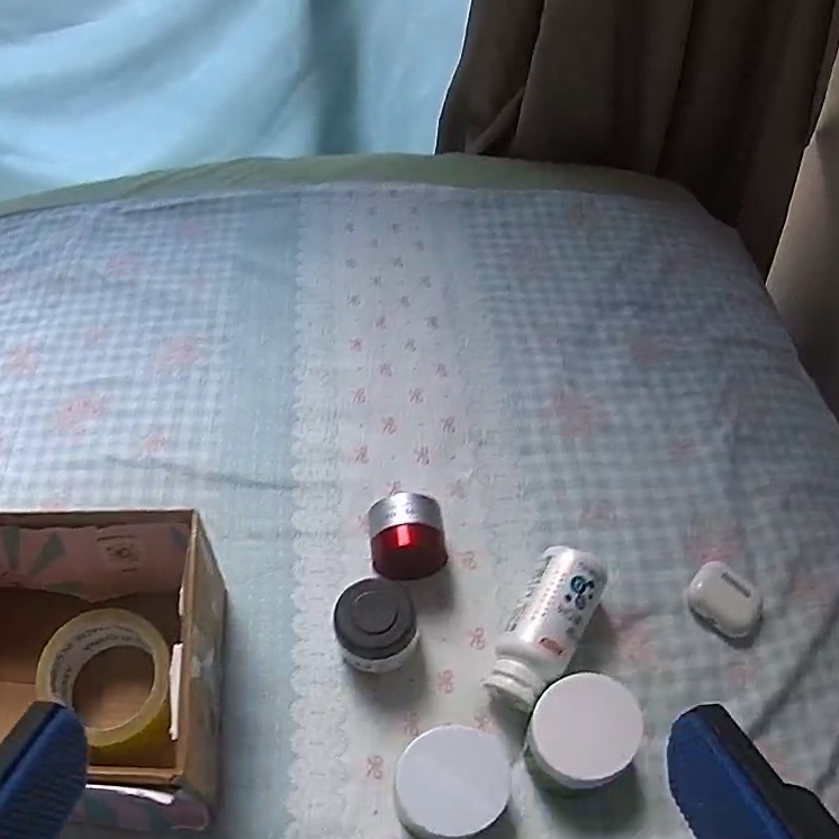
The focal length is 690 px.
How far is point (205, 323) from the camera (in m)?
0.632
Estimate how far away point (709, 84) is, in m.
0.700
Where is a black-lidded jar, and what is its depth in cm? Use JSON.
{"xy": [373, 616], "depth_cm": 43.0}
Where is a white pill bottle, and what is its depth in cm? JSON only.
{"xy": [549, 621], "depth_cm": 42.4}
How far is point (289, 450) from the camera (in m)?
0.551
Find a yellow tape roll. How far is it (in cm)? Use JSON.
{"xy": [99, 631], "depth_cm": 44.0}
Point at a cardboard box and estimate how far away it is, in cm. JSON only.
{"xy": [43, 570], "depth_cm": 45.2}
